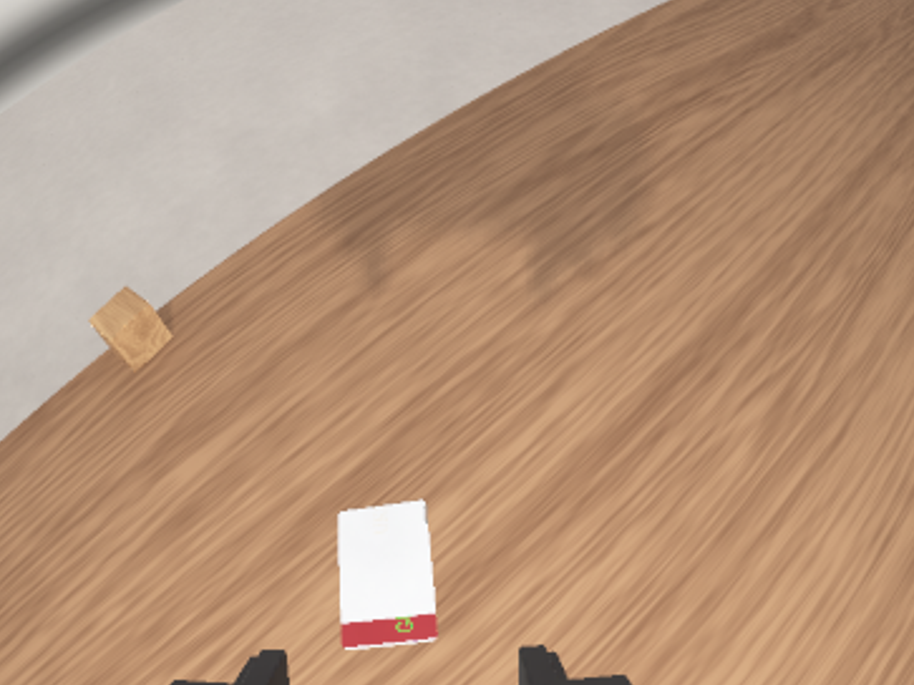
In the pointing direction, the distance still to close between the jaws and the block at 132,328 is 30.8 cm.
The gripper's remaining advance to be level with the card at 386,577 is 19.9 cm.
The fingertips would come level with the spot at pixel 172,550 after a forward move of 23.1 cm.
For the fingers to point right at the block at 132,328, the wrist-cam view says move up.
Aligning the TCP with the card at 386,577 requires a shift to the left.
